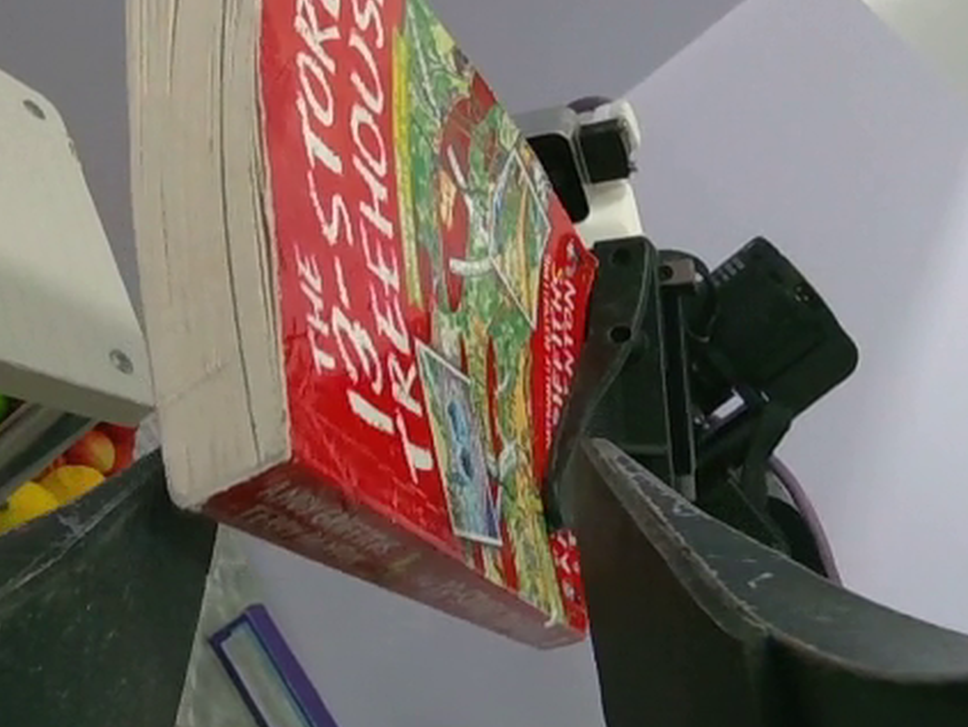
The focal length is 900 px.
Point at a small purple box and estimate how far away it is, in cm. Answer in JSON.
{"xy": [285, 702], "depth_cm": 84.2}
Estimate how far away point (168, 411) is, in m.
0.110
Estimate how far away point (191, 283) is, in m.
0.116
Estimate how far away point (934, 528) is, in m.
0.791
